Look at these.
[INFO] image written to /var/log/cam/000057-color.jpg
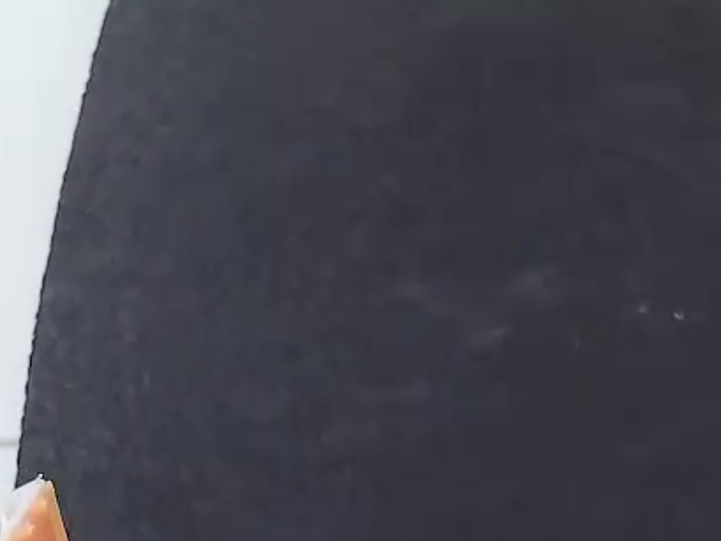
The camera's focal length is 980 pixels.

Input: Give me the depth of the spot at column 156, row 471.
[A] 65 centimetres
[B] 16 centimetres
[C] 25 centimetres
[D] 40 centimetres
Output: D
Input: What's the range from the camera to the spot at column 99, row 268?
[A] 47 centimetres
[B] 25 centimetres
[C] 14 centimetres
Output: A
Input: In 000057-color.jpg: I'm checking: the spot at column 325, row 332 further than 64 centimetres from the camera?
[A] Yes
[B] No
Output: B
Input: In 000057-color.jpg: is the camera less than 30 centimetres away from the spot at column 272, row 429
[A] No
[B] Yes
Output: A
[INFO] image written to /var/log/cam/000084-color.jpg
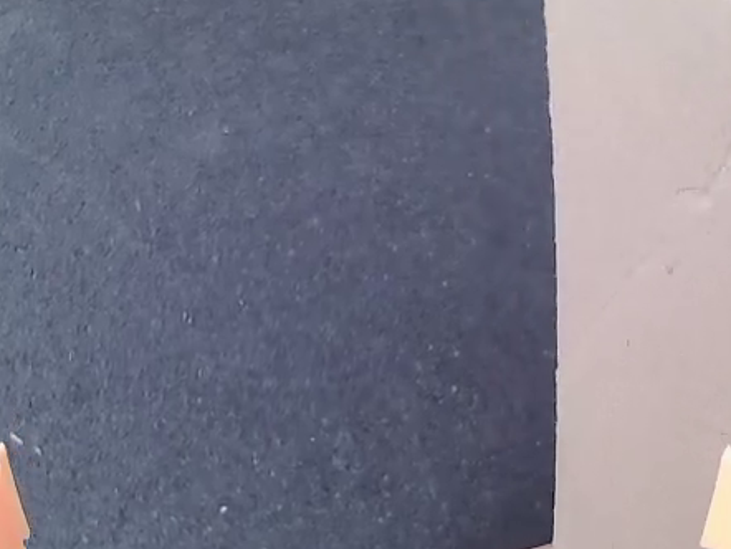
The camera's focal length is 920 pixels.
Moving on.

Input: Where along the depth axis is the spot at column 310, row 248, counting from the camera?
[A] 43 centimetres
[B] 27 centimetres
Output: B
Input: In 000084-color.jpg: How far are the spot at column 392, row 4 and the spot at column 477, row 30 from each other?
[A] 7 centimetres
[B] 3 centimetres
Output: B
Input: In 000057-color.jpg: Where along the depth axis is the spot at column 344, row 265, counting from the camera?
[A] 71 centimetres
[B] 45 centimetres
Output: B
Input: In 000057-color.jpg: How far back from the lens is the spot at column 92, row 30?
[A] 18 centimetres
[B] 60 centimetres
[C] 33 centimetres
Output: B
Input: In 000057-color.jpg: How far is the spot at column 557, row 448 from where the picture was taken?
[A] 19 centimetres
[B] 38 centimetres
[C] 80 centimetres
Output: B
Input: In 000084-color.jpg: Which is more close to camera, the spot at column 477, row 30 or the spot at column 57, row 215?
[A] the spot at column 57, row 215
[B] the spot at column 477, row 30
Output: A
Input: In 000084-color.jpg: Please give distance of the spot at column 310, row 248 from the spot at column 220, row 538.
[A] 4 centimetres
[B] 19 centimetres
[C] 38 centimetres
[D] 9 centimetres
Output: D
